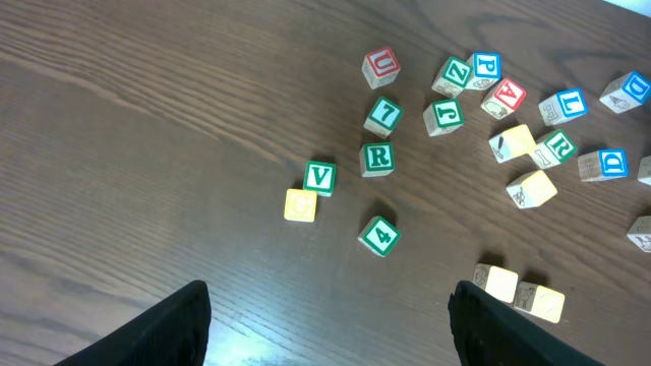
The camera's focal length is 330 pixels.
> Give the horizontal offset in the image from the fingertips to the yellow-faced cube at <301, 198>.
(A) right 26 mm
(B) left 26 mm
B
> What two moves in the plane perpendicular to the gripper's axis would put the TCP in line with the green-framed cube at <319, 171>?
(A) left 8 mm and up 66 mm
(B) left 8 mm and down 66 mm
B
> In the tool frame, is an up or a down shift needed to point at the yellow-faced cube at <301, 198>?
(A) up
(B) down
B
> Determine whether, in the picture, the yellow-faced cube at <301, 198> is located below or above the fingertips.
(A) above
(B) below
A
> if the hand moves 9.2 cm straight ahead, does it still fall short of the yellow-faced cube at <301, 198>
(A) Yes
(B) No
A
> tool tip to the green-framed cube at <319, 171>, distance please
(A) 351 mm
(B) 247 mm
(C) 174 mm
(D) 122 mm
B
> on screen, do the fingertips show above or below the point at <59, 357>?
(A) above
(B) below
A
